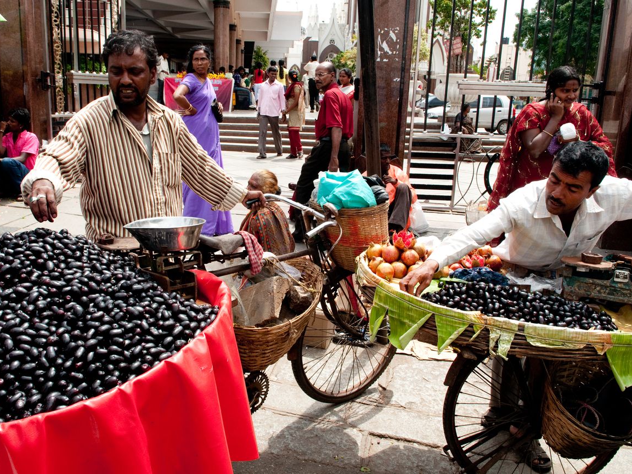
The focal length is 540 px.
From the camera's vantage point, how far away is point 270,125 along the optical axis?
12.1 meters

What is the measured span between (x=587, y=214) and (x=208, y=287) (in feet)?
5.71

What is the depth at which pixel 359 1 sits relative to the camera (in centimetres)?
343

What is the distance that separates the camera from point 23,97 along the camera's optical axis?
7739 millimetres

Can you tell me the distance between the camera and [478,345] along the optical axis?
2.06m

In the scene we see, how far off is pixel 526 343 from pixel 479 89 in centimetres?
458

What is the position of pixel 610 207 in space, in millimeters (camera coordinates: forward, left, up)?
(2566, -1386, 138)

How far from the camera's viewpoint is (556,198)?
2415 mm

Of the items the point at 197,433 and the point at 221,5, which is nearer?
the point at 197,433

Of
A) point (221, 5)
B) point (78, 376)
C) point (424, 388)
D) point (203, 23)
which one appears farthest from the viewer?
point (203, 23)

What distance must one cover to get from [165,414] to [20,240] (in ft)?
2.65

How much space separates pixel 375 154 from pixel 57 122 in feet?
20.9

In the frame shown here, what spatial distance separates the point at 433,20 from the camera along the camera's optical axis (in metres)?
6.33

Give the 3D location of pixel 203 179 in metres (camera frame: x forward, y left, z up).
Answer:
(2.75, 0.58, 0.30)

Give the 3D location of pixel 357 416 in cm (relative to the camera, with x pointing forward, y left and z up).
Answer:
(324, -25, -107)

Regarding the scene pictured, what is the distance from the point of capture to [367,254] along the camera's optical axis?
281cm

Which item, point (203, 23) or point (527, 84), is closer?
point (527, 84)

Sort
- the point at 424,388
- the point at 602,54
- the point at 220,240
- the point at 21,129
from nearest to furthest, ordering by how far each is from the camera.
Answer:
the point at 220,240 < the point at 424,388 < the point at 602,54 < the point at 21,129

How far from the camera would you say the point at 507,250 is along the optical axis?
9.07 ft

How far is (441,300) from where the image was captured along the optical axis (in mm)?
2161

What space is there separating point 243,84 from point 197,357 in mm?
19648

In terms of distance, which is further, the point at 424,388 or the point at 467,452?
the point at 424,388

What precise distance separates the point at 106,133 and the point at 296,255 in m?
1.09
